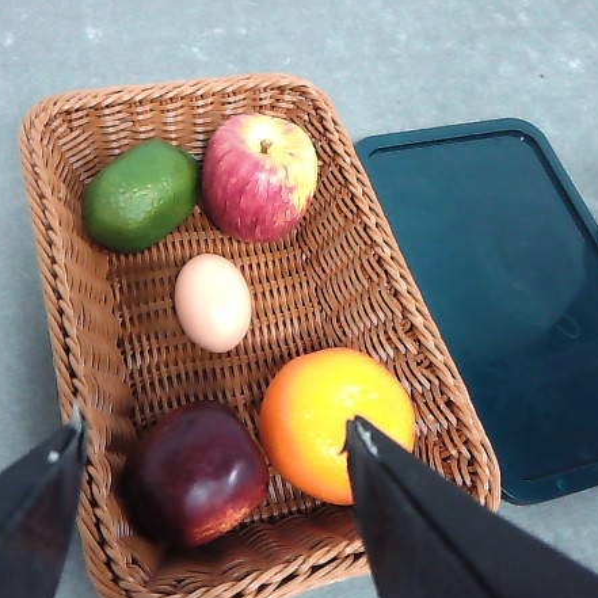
1. What's your best estimate of how long the green avocado is?
A. 53 millimetres
B. 75 millimetres
B
2. Tell me how wide the apple at pixel (261, 157) is.
A. 67 millimetres
B. 105 millimetres
C. 43 millimetres
A
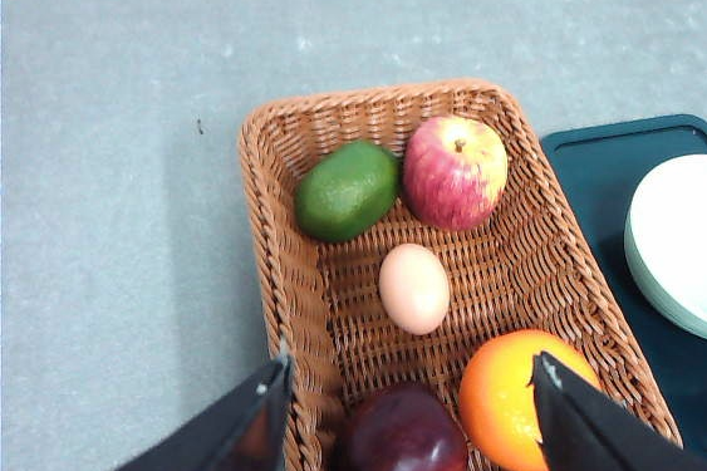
3. Tell me how wide the egg is.
A. 167 millimetres
B. 22 millimetres
C. 43 millimetres
D. 85 millimetres
C
